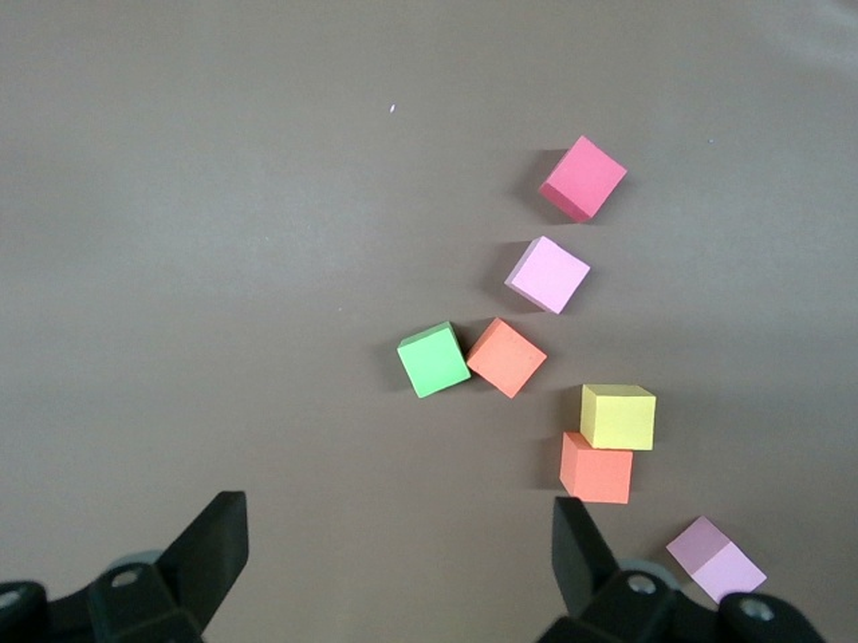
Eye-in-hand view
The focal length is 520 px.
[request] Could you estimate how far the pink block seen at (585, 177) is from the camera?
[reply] 53.1 cm
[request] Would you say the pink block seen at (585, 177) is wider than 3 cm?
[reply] yes
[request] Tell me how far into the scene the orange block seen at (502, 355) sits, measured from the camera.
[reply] 55.2 cm
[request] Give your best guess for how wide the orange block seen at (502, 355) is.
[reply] 6.6 cm
